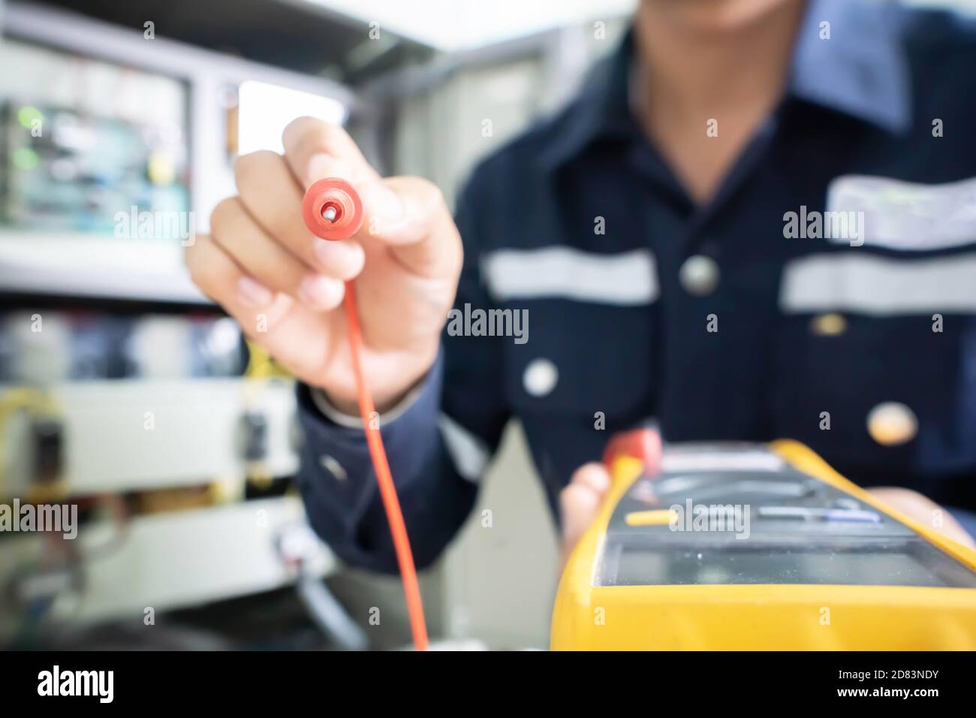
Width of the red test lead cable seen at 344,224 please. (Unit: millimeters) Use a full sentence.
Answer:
The estimated width of the red test lead cable seen at 344,224 is 3 millimeters.
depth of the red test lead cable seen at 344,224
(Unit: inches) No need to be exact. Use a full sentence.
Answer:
Along the camera's viewing axis, the red test lead cable seen at 344,224 is 11 inches out.
